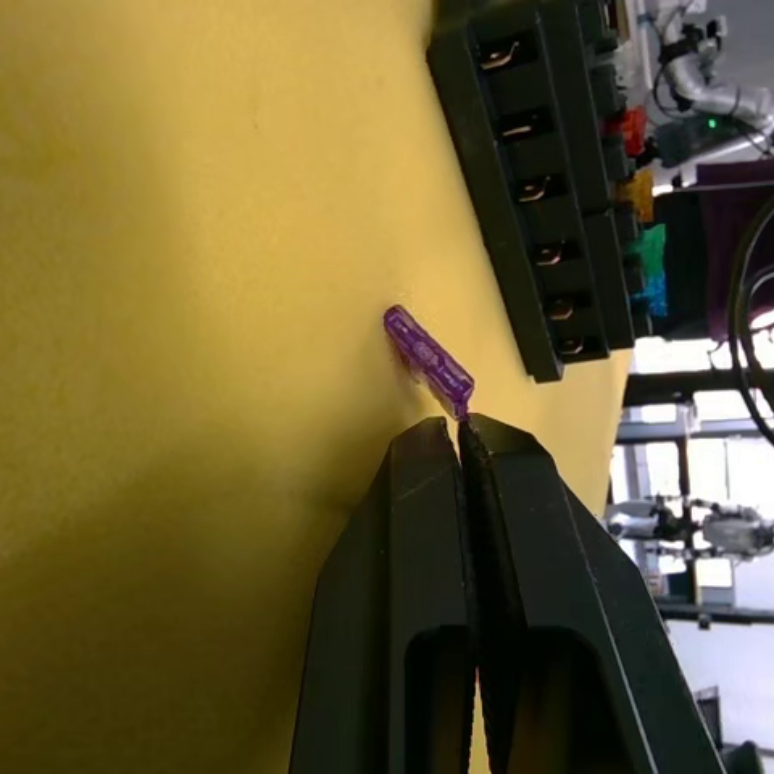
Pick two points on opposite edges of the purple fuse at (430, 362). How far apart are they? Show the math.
Physical span ≈ 2.0 cm
Endpoints: (384, 313), (468, 403)
Span in the image = √((468 − 384)² + (403 − 313)²) = 123 px
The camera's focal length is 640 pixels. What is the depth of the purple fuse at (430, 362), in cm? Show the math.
Depth = focal length × physical span / span in the image = 640 × 2.0 / 123 = 10.4 cm
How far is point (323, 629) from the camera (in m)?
0.062
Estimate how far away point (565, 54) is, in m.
0.124
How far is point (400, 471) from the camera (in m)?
0.079
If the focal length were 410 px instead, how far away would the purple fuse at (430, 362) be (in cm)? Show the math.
Depth = focal length × physical span / span in the image = 410 × 2.0 / 123 = 6.7 cm
